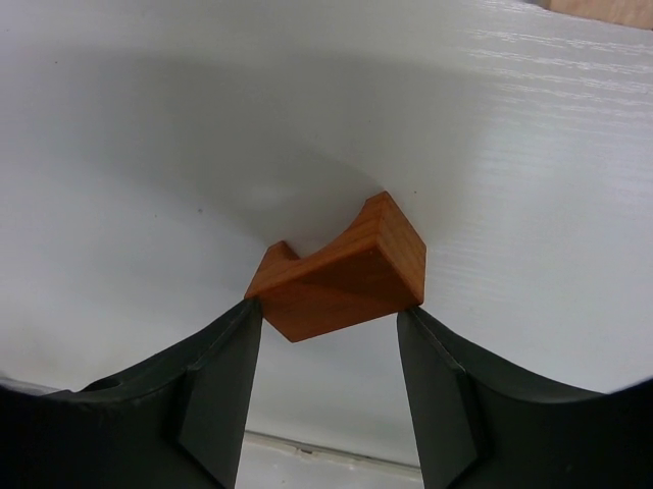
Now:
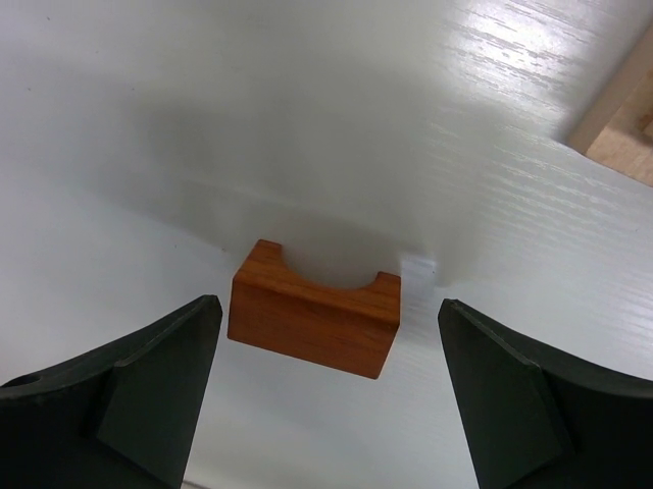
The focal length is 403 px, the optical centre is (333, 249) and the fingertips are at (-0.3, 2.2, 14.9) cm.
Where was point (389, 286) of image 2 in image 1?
[371, 210]
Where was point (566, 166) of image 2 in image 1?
[541, 31]
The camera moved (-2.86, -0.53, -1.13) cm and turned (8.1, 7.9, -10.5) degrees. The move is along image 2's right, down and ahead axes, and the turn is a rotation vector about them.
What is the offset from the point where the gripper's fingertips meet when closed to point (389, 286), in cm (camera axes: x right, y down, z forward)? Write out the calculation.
In image 1: (371, 210)
Lens distortion: small
With the camera's turn undone = (371, 210) rotated by (-8.1, -7.9, 10.5) degrees = (317, 269)
Disparity in x = 317 - 389 = -72 px
Pixels from centre = 317 - 333 = -16 px
Depth = (focal length * move right - pixels from centre * move ahead) / disparity = (403 * (-2.86) - (-16) * (-1.13)) / (-72) = (-1152.58 - 18.08) / (-72) = -1170.66 / (-72) = 16.3 cm
Right of the camera = (x - centre x) * depth / focal length = (389 - 333) * 16.3 / 403 = 2.3 cm
Down from the camera = (y - centre y) * depth / focal length = (286 - 249) * 16.3 / 403 = 1.5 cm
Offset = (right, down, depth) - fingertips = (2.3, 1.5, 16.3) - (-0.3, 2.2, 14.9) = (2.6, -0.7, 1.4) cm
If I closed now, would that point be between the fingertips? maybe
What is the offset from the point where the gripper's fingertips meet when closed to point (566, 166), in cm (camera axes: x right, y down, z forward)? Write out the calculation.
In image 1: (541, 31)
Lens distortion: small
With the camera's turn undone = (541, 31) rotated by (-8.1, -7.9, 10.5) degrees = (493, 141)
Disparity in x = 493 - 566 = -73 px
Pixels from centre = 493 - 333 = 160 px
Depth = (focal length * move right - pixels from centre * move ahead) / disparity = (403 * (-2.86) - 160 * (-1.13)) / (-73) = (-1152.58 - (-180.8)) / (-73) = -971.78 / (-73) = 13.3 cm
Right of the camera = (x - centre x) * depth / focal length = (566 - 333) * 13.3 / 403 = 7.7 cm
Down from the camera = (y - centre y) * depth / focal length = (166 - 249) * 13.3 / 403 = -2.7 cm
Offset = (right, down, depth) - fingertips = (7.7, -2.7, 13.3) - (-0.3, 2.2, 14.9) = (8.0, -4.9, -1.6) cm
If I closed now, would that point be between the fingertips? no
